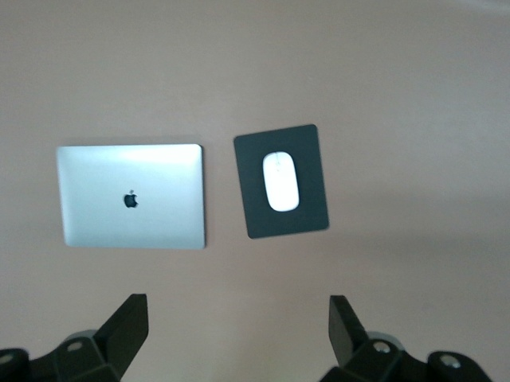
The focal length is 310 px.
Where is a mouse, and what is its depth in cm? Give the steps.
Location: (281, 182)
Edges: (276, 151), (285, 211)
Size in pixels = √((285 − 276)² + (211 − 151)²) = 61 px
Physical size ≈ 11.4 cm
Depth = focal length × physical size / size in pixels = 310 × 11.4 / 61 = 57.9 cm
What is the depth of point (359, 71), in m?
0.573
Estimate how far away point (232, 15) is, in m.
0.578
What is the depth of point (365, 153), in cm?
59.0
